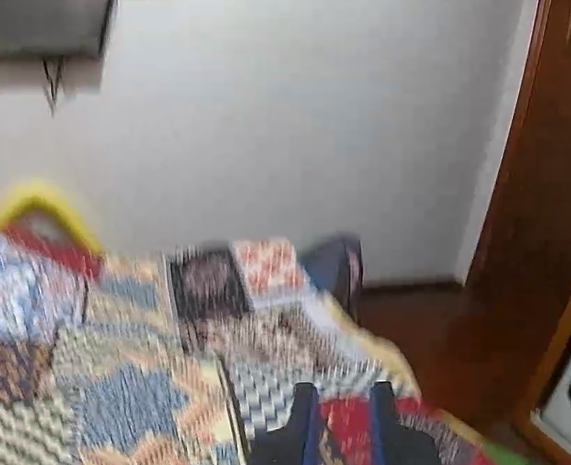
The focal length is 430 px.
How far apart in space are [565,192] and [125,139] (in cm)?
180.7

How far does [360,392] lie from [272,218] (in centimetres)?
122.9

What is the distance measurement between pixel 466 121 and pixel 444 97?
20.0cm

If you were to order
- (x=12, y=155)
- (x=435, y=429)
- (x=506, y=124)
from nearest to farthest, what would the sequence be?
(x=435, y=429) < (x=12, y=155) < (x=506, y=124)

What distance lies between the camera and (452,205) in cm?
210.0

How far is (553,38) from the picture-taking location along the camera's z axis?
5.492 feet

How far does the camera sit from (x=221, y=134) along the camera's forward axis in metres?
1.49

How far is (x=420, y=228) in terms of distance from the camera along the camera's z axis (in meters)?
2.07

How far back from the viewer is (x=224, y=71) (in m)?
1.41

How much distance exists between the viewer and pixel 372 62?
162.1 centimetres

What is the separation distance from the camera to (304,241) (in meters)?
1.80

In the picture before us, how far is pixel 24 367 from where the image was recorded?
0.48 meters

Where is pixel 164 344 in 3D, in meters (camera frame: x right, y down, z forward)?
(-0.185, 0.162, 0.616)

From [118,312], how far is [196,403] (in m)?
0.28

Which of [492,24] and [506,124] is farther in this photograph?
[506,124]

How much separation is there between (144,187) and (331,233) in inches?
32.15

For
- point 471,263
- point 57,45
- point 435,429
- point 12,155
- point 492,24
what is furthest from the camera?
point 471,263

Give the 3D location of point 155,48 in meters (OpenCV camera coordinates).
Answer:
(-0.440, -0.609, 1.287)

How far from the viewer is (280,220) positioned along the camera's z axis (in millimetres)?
1719

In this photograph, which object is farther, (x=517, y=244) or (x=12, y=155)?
(x=517, y=244)

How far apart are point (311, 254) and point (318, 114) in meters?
0.55

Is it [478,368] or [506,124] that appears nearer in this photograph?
[478,368]

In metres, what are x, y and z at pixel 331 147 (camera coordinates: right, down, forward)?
(0.176, -0.339, 1.692)
